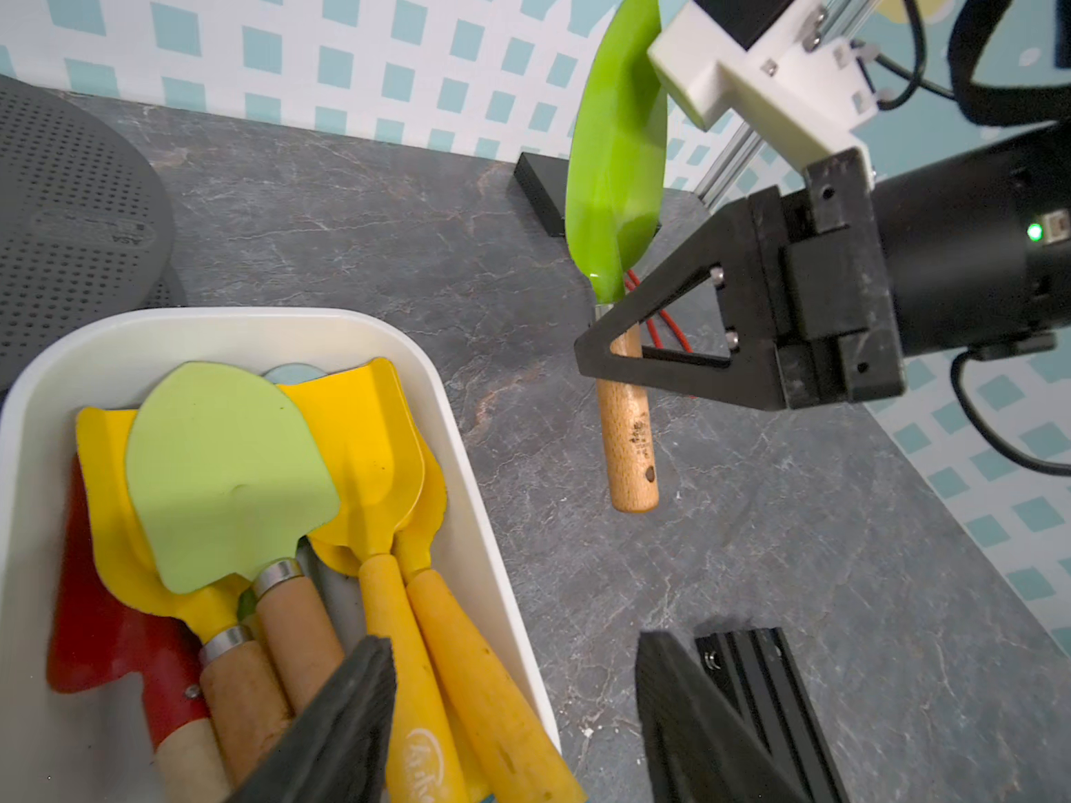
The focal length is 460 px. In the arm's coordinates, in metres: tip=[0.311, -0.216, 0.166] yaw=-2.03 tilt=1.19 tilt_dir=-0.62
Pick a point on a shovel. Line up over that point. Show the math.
Shovel: at (616, 157)
Where the gripper would land: (407, 722)
Error right in the picture ≈ 0.036 m
Error up in the picture ≈ 0.174 m
Picture right, in the arm's axes = (cos(yaw), sin(yaw)) = (cos(-2.03), sin(-2.03)) = (-0.443, -0.896)
Picture up, in the arm's axes = (-sin(yaw), cos(yaw)) = (0.896, -0.443)
Move = error right × picture right + error up × picture up = 0.036 × (-0.443, -0.896) + 0.174 × (0.896, -0.443) = (0.140, -0.109) m
New position = tip + move = (0.311, -0.216) + (0.140, -0.109) = (0.451, -0.325) m
Distance to move = √(0.140² + (-0.109)²) = 0.177 m
Lined up to begin with (within 0.02 m)? 0.177 ≥ 0.02, so no
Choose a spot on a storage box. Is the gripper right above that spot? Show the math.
Storage box: at (242, 320)
Where the gripper would land: (407, 722)
Error right in the picture ≈ -0.100 m
Error up in the picture ≈ 0.140 m
Picture right, in the arm's axes = (cos(yaw), sin(yaw)) = (cos(-2.03), sin(-2.03)) = (-0.443, -0.896)
Picture up, in the arm's axes = (-sin(yaw), cos(yaw)) = (0.896, -0.443)
Move = error right × picture right + error up × picture up = -0.100 × (-0.443, -0.896) + 0.140 × (0.896, -0.443) = (0.170, 0.028) m
New position = tip + move = (0.311, -0.216) + (0.170, 0.028) = (0.481, -0.188) m
Distance to move = √(0.170² + 0.028²) = 0.172 m
Lined up (within 0.02 m)? 0.172 ≥ 0.02, so no
